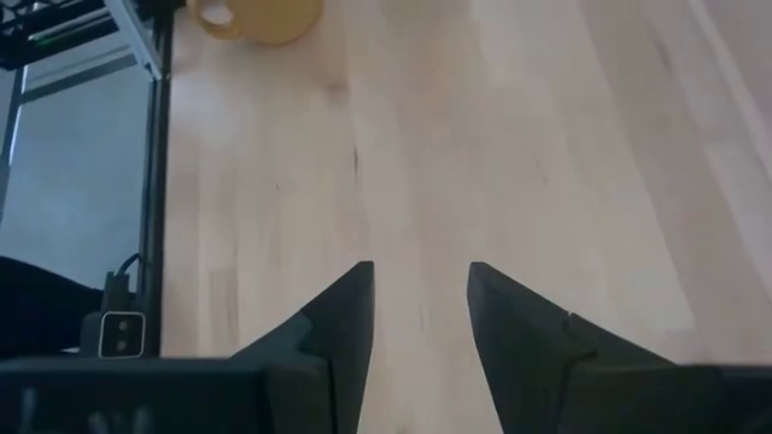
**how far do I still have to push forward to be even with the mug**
14.6 in

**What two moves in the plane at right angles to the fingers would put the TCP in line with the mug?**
5.4 in left, 4.1 in up

